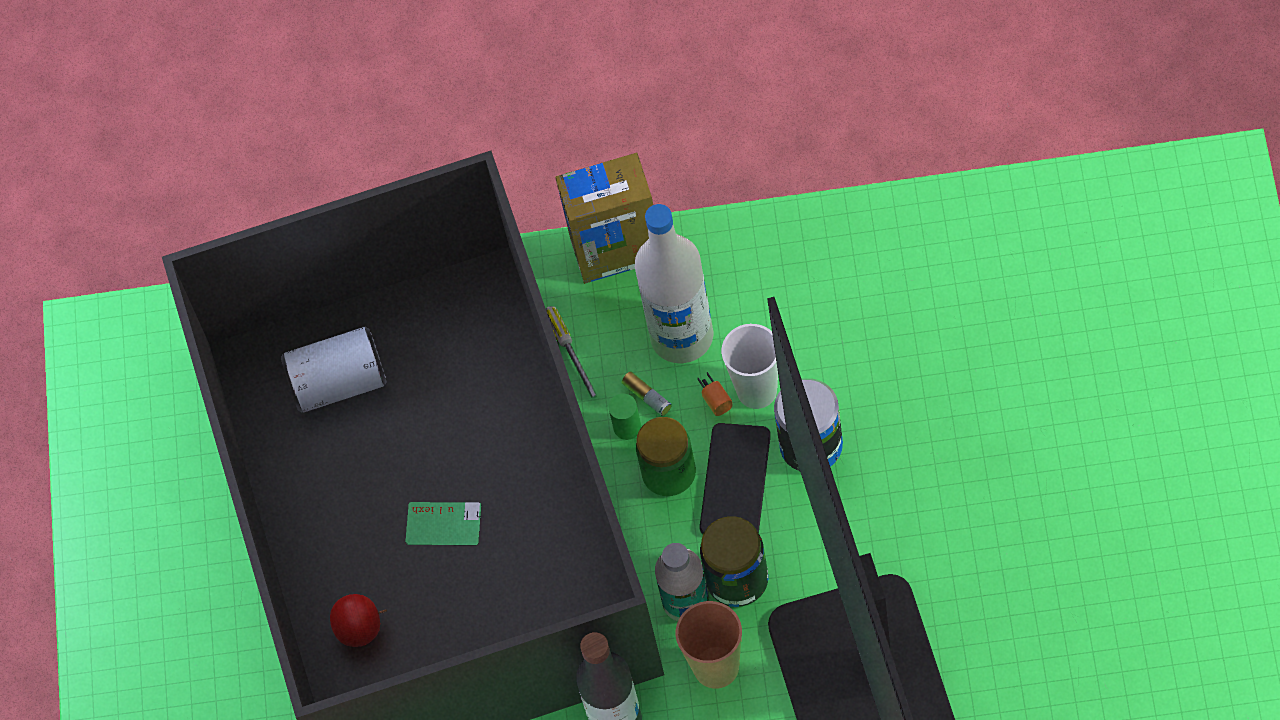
Q: Checking: how far is the phone at column 735, row 473 from my camera right now, in feet?
A: roughly 14.4 ft
Q: From where this photo was taken, how far away is the battery at column 646, row 393, in feet?
A: roughly 14.5 ft
Q: What depth would a depth sensor at the camera report for the screwdriver at column 566, row 343, in feet?
A: roughly 14.7 ft
Q: which is deeper the spot at column 529, row 227 or the card at column 443, row 523
A: the spot at column 529, row 227
Q: The spot at column 671, row 433 — depth, in feet?
A: roughly 14.2 ft
Q: Camera distance of the spot at column 657, row 469, in feet?
A: roughly 14.2 ft
